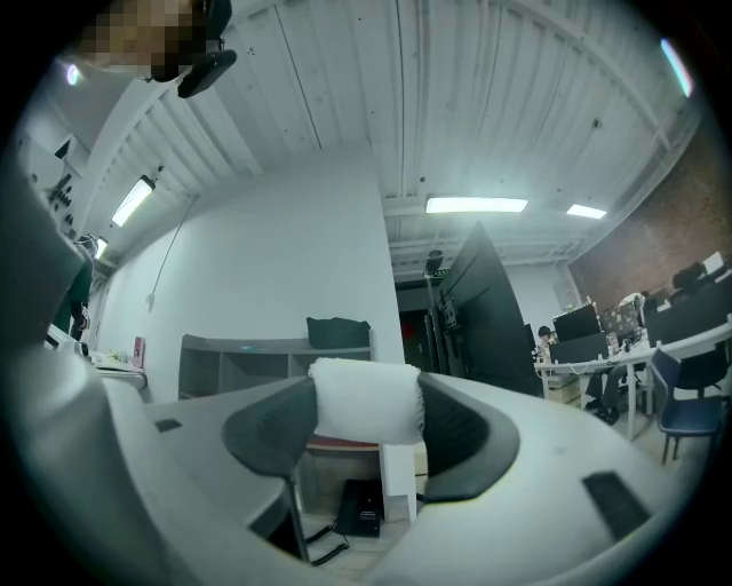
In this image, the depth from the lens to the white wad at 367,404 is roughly 99mm.
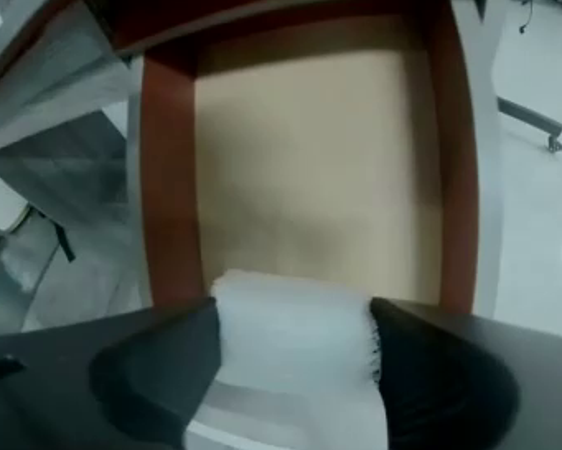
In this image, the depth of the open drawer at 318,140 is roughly 156mm.
